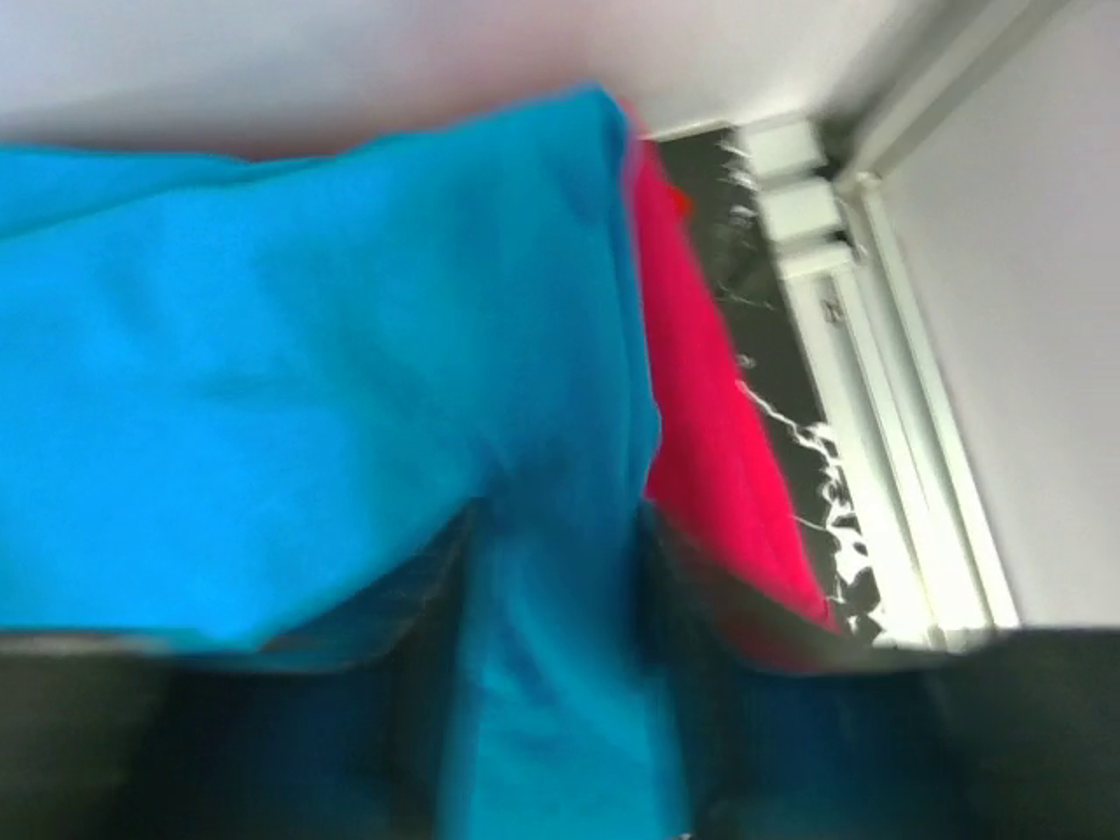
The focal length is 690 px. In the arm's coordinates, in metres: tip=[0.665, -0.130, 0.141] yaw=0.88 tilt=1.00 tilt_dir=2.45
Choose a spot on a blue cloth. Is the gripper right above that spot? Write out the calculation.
Blue cloth: at (270, 366)
Going straight down, the gripper lands at: (558, 516)
Error right in the picture ≈ -0.068 m
Error up in the picture ≈ 0.036 m
Picture right, in the arm's axes = (cos(yaw), sin(yaw)) = (cos(0.88), sin(0.88)) = (0.637, 0.771)
Picture up, in the arm's axes = (-sin(yaw), cos(yaw)) = (-0.771, 0.637)
Move = error right · picture right + error up · picture up = -0.068 · (0.637, 0.771) + 0.036 · (-0.771, 0.637) = (-0.071, -0.029) m
Target = tip + move = (0.665, -0.130) + (-0.071, -0.029) = (0.594, -0.159) m
Distance to move = √((-0.071)² + (-0.029)²) = 0.077 m
Lined up (within 0.02 m)? 0.077 ≥ 0.02, so no
